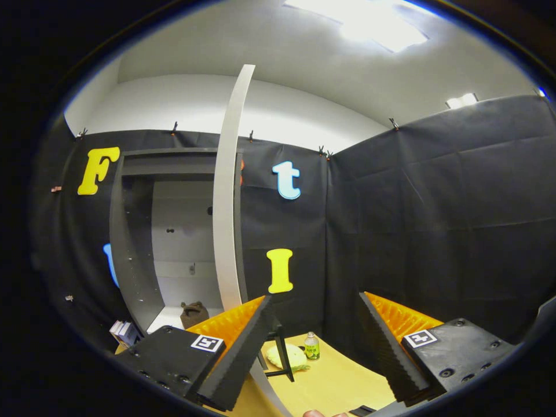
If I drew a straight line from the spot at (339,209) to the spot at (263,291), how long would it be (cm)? 81.7cm
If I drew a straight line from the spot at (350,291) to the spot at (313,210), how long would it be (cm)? 70.0cm
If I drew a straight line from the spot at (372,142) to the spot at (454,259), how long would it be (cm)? 87.0cm
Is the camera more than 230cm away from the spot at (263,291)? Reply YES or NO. NO
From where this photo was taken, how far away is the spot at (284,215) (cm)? 124.4cm
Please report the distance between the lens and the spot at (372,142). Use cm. 98.1cm
